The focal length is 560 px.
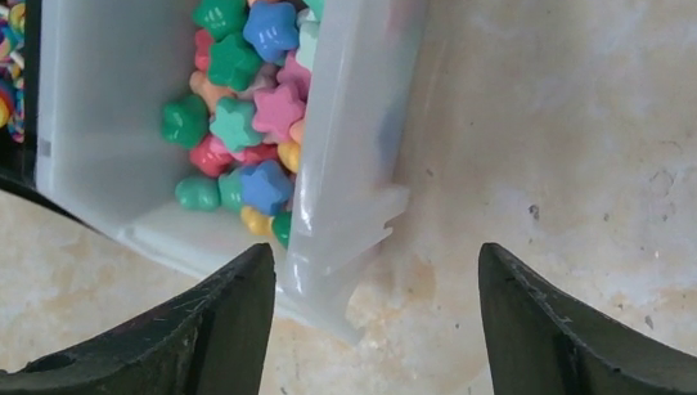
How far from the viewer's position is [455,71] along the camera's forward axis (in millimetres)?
212

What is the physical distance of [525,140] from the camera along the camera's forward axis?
20.4 cm

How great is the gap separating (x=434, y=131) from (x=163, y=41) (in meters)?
0.120

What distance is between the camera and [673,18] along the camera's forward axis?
17.4cm

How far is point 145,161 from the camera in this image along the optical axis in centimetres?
24.9

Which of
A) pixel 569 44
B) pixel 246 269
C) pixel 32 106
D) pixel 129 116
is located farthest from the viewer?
pixel 129 116

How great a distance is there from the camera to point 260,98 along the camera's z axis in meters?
0.223

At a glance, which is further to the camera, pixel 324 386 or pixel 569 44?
pixel 324 386

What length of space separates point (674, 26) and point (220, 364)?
0.173 metres

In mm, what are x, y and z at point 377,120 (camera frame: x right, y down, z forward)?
(11, -28, 203)

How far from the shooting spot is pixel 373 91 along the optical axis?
18.5 cm

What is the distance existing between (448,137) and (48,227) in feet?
0.850

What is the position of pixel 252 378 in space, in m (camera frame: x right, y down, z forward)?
(-0.021, 0.040, 0.126)

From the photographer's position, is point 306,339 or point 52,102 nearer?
point 52,102

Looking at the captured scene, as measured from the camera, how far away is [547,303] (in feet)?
0.325

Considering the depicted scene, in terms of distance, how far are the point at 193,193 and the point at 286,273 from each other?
0.106 meters

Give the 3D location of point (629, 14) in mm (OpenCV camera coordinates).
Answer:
(96, -62, 180)

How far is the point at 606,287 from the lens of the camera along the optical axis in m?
0.200

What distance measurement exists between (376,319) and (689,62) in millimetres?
161

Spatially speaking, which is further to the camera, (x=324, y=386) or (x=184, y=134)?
(x=324, y=386)

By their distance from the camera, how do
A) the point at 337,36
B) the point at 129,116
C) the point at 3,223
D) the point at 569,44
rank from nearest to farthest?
the point at 337,36, the point at 569,44, the point at 129,116, the point at 3,223

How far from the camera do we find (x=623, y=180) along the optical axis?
191mm

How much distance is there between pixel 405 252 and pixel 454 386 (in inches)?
2.41
